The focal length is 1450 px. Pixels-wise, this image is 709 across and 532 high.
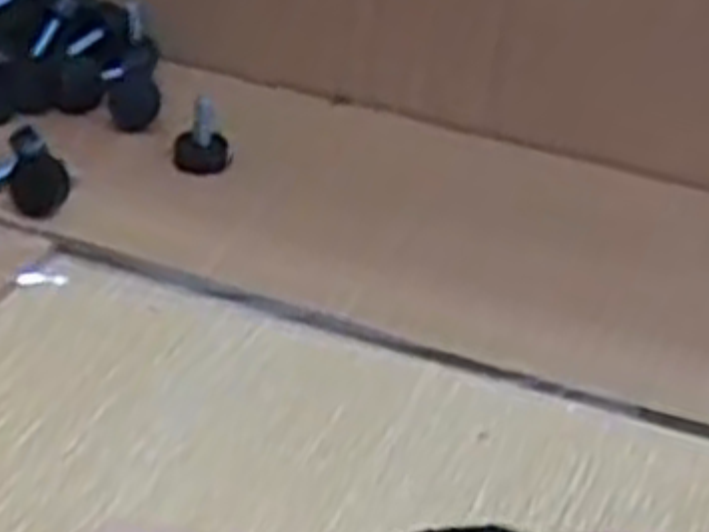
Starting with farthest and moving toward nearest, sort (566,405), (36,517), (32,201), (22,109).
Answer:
(22,109) > (32,201) > (566,405) > (36,517)

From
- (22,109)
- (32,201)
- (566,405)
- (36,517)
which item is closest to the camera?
(36,517)

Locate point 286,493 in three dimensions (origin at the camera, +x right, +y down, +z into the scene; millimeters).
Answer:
(-23, 79, 501)

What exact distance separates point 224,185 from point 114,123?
2.94 inches

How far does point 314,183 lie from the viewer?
2.135ft

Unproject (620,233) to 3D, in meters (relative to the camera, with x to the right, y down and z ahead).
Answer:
(0.114, -0.014, 0.647)

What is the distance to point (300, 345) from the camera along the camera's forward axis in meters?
0.579

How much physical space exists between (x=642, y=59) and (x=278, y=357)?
27.0cm

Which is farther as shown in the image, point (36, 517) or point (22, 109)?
point (22, 109)

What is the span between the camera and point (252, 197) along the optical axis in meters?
0.641

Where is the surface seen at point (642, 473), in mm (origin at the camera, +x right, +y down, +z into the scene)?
(102, 74, 530)

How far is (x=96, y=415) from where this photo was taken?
52.4 centimetres

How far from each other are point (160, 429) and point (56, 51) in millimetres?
255

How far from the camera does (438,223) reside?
627 mm

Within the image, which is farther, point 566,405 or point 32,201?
point 32,201

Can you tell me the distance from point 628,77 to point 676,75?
0.024 m

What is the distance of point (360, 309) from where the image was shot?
1.912 ft

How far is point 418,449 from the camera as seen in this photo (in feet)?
1.751

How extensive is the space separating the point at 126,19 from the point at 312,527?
0.334 meters

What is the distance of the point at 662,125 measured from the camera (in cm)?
76.1

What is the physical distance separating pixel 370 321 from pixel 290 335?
32mm

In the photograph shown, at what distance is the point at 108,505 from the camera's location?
1.601 feet
